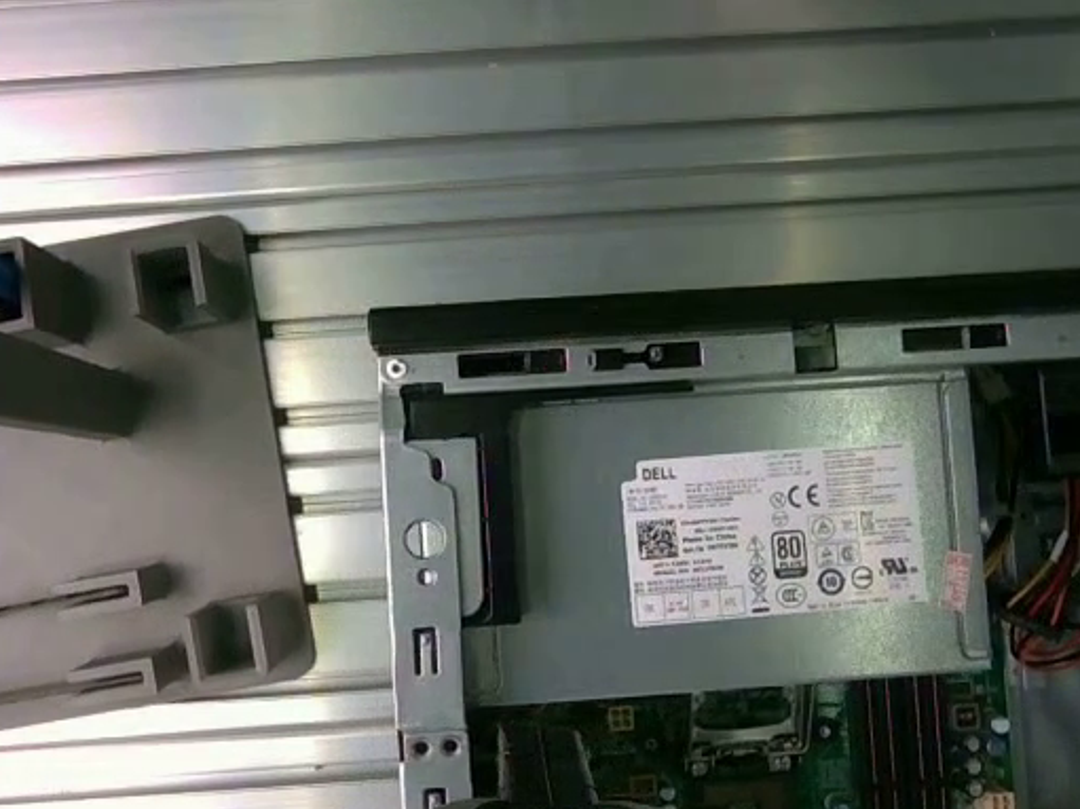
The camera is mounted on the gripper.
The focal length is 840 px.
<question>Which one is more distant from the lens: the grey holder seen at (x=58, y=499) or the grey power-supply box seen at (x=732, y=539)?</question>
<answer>grey holder</answer>
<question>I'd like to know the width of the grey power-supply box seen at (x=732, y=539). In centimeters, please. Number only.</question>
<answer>7.7</answer>
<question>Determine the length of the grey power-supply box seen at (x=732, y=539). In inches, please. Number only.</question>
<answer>4.7</answer>
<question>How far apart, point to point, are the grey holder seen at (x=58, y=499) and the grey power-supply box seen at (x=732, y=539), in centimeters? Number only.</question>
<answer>29.1</answer>
